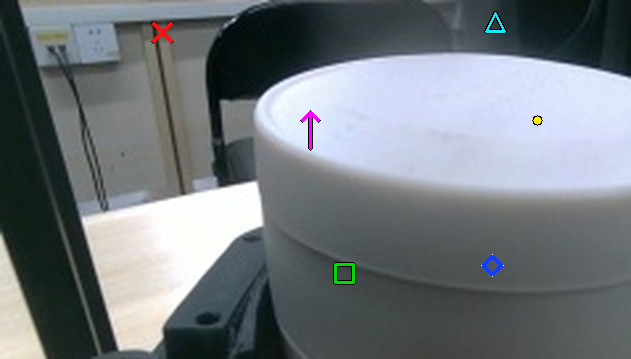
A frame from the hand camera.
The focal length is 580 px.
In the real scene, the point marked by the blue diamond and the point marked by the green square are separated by 16 mm, point to point.
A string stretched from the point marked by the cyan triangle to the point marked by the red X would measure 886 mm.
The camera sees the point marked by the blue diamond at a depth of 53 mm.
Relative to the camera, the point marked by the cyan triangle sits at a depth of 1581 mm.
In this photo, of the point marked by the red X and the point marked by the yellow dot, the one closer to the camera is the point marked by the yellow dot.
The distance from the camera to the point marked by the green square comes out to 61 mm.
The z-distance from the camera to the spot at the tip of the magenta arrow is 71 mm.
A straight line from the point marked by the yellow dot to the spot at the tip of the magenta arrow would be 27 mm long.
